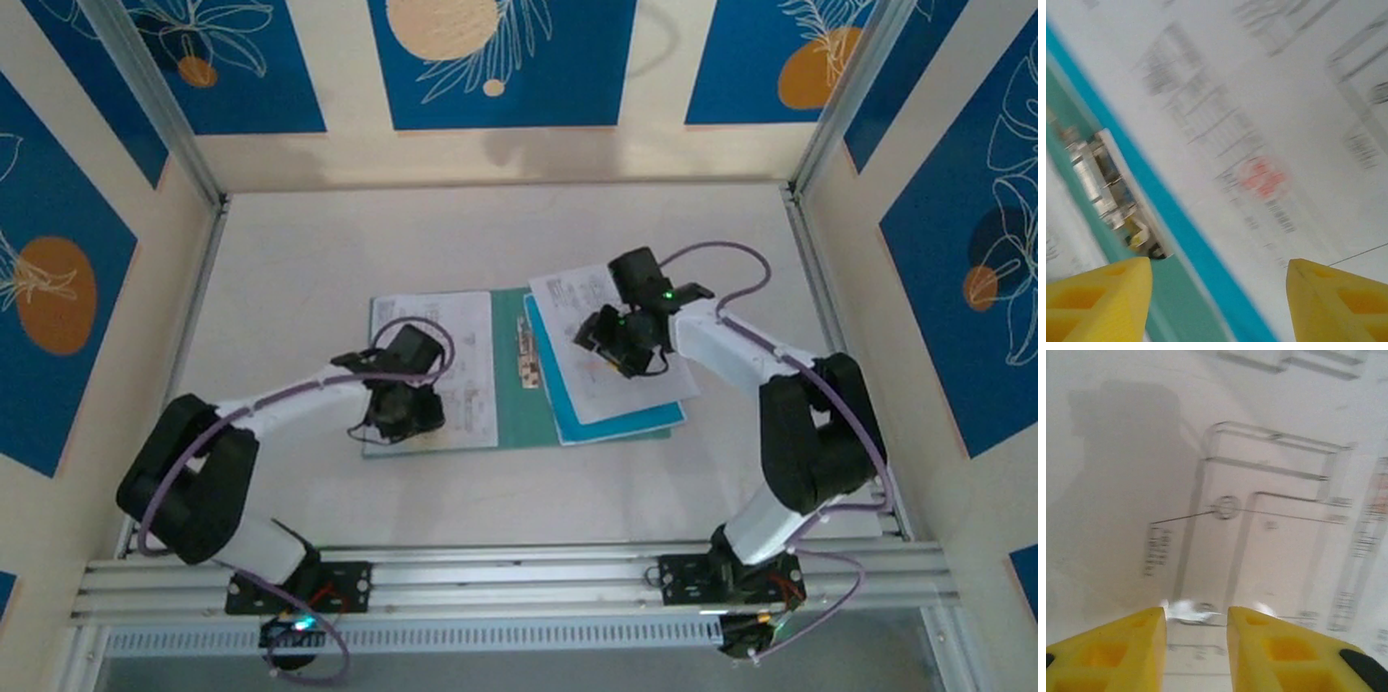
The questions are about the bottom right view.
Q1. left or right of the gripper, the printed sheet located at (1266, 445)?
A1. right

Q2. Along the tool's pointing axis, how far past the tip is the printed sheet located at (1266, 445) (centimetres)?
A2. 2.8 cm

